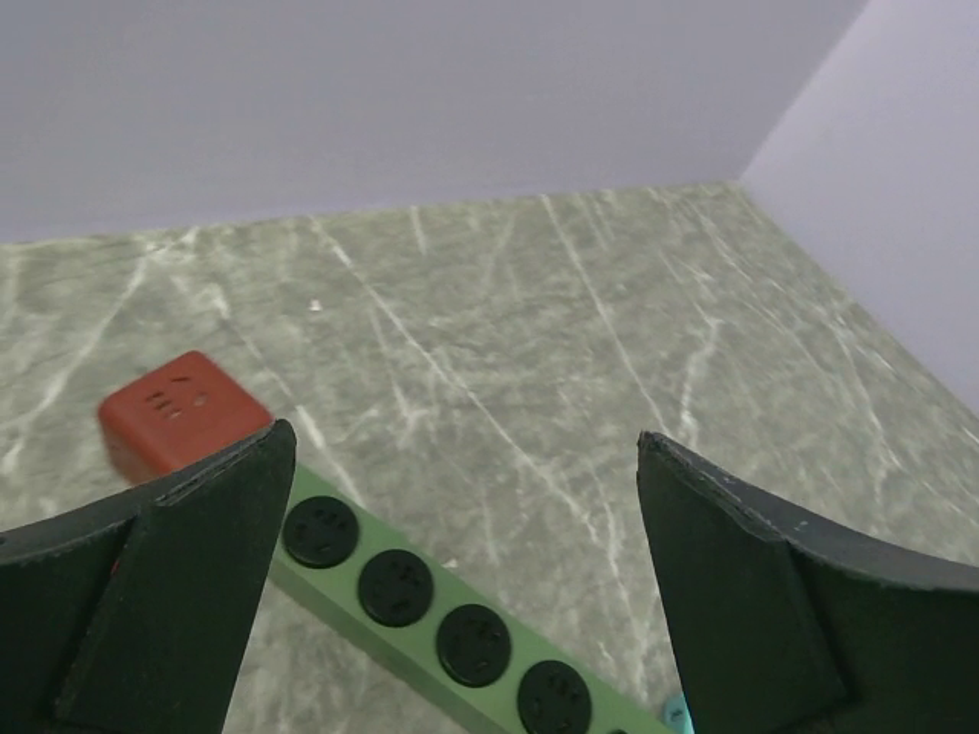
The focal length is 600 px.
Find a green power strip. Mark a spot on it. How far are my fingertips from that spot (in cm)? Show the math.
Where the fingertips would meet: pixel (463, 442), depth ≈ 14.9 cm
Green power strip: pixel (348, 592), depth ≈ 27.4 cm
Ahead = object depth - fingertip depth = 27.4 - 14.9 = 12.5 cm
Right of the fingertips ≈ -5.8 cm
Down from the fingertips ≈ 8.4 cm
Total distance = √(ahead² + right² + down²) = √(12.5² + (-5.8)² + 8.4²) = 16.1 cm
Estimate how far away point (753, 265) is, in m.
0.658
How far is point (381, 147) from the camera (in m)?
0.459
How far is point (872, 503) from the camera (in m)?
0.480
